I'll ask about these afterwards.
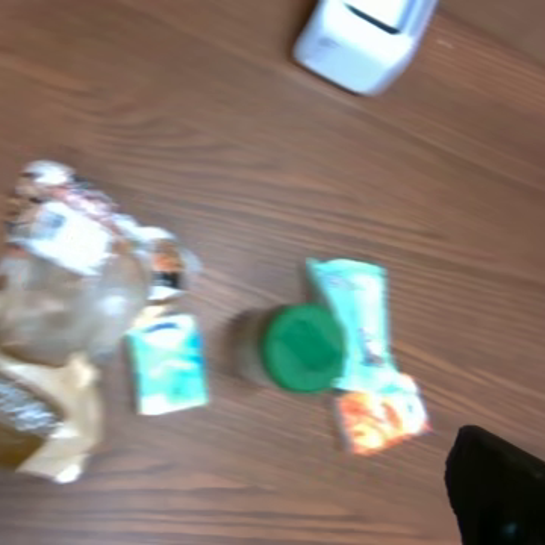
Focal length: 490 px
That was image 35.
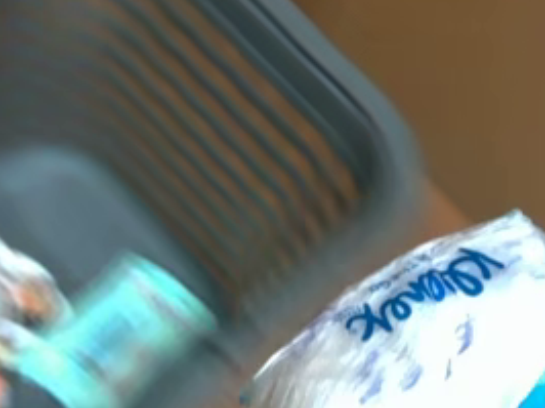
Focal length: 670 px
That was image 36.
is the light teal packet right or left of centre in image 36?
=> left
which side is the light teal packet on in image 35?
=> left
